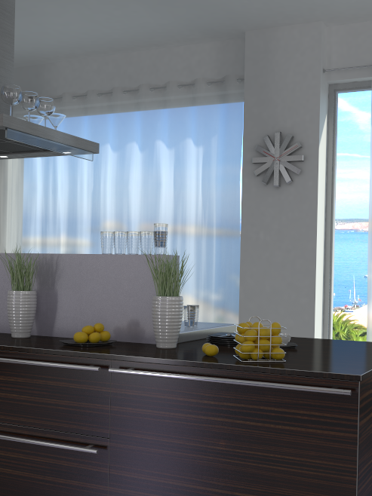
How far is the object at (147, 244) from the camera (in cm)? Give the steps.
Opposite edges: (146, 231), (146, 254)
Real size ~ 12.0 cm
Size in pixels = 254 - 231 = 23 px
Focal length ~ 670 px
Depth = focal length * real size / size in pixels = 670 * 12.0 / 23 = 349.6 cm
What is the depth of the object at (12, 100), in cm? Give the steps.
Opposite edges: (11, 85), (11, 116)
Real size ~ 18.9 cm
Size in pixels = 116 - 85 = 31 px
Depth = focal length * real size / size in pixels = 670 * 18.9 / 31 = 408.5 cm
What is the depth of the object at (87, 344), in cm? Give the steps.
Opposite edges: (60, 341), (113, 343)
Real size ~ 25.7 cm
Size in pixels = sqrt((113 - 60)**2 + (343 - 341)**2) = 53 px
Depth = focal length * real size / size in pixels = 670 * 25.7 / 53 = 324.9 cm
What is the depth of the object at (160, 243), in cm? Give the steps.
Opposite edges: (160, 230), (160, 254)
Real size ~ 11.8 cm
Size in pixels = 254 - 230 = 24 px
Depth = focal length * real size / size in pixels = 670 * 11.8 / 24 = 329.4 cm
